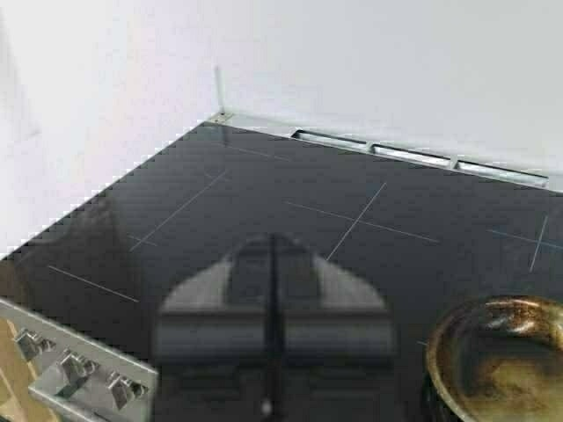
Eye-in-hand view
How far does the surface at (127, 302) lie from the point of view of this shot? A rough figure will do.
around 0.71 m
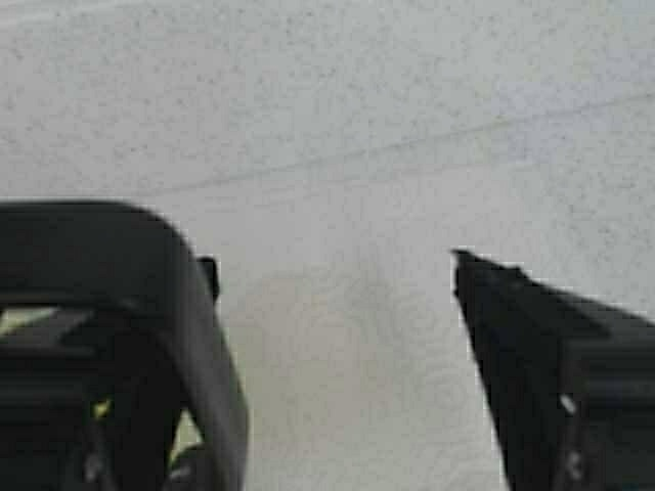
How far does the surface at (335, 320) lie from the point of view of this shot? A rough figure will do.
around 0.26 m
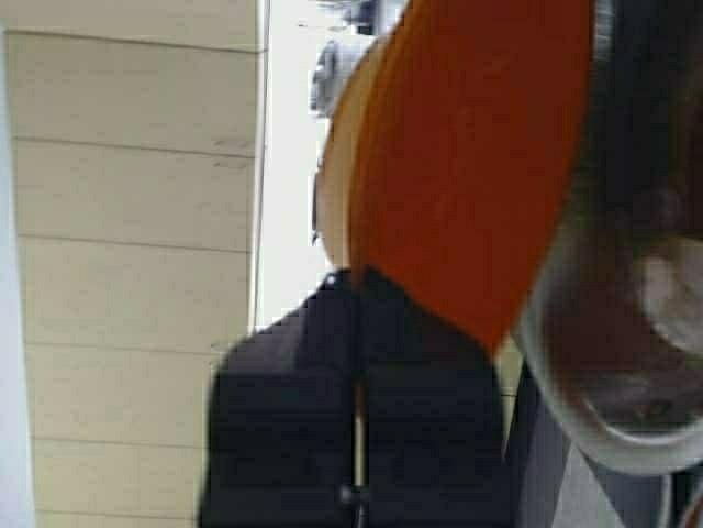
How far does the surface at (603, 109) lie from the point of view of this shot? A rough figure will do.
around 0.23 m
